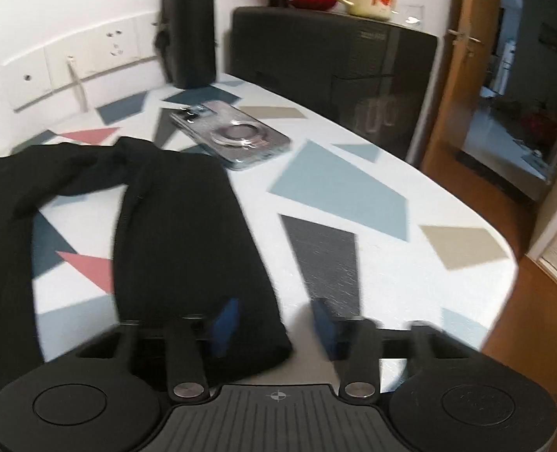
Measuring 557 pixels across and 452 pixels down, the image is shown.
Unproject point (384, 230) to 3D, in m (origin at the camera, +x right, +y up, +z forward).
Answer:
(0.087, -0.003, 0.231)

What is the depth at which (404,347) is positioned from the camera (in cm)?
8.1

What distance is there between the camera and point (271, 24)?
0.406 m

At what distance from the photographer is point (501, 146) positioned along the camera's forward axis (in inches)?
76.86

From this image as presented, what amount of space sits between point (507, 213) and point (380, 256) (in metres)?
2.064

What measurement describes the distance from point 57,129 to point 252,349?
1.629 feet

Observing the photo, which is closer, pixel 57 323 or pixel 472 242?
pixel 57 323

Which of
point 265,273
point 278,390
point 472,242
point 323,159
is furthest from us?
point 323,159

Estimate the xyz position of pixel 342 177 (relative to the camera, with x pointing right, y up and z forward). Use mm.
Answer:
(62, 48, 282)

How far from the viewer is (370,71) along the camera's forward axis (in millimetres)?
384

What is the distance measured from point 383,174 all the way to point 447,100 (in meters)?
1.516

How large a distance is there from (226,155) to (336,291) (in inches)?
6.84

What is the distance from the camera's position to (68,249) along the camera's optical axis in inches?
7.95

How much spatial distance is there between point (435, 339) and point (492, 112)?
3064mm

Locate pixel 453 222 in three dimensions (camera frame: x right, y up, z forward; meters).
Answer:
(0.165, 0.005, 0.242)

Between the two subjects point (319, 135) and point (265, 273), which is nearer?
point (265, 273)

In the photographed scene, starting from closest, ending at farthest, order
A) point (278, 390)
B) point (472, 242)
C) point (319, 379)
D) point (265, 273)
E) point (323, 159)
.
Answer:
point (278, 390) → point (319, 379) → point (265, 273) → point (472, 242) → point (323, 159)

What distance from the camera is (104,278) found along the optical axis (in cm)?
18.6

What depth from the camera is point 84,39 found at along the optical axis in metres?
0.346

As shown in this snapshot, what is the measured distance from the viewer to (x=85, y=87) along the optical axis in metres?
0.403

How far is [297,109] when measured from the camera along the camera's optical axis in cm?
40.1

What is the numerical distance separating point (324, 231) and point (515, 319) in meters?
1.388

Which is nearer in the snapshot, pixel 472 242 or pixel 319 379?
pixel 319 379
